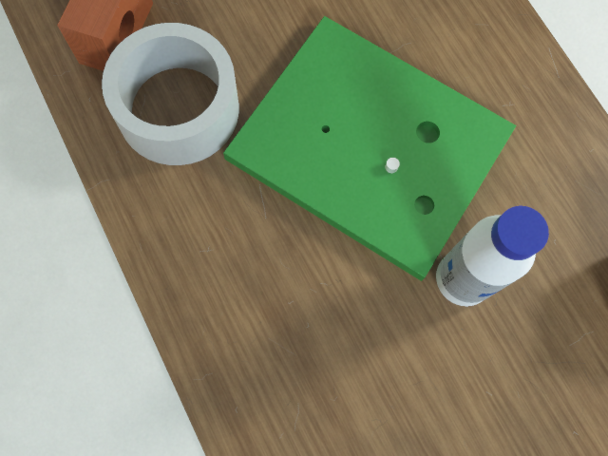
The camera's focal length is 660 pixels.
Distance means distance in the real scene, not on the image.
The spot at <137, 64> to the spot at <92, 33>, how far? Roughly 0.04m
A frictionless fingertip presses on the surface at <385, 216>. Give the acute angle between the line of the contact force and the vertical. Roughly 0°
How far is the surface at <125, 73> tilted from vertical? Roughly 0°
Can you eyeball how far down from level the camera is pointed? Roughly 74°
